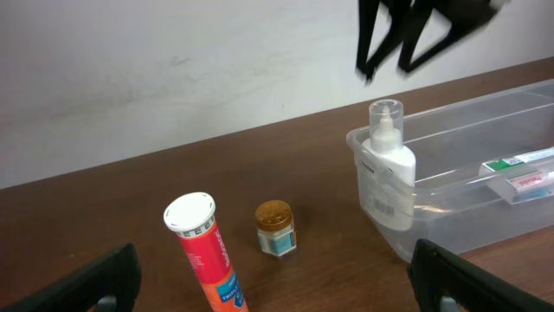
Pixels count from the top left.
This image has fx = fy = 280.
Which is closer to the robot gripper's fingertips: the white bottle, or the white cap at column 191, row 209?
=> the white cap
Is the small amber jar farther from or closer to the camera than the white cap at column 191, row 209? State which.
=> farther
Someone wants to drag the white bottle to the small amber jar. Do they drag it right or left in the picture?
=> left
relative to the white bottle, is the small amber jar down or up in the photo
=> down
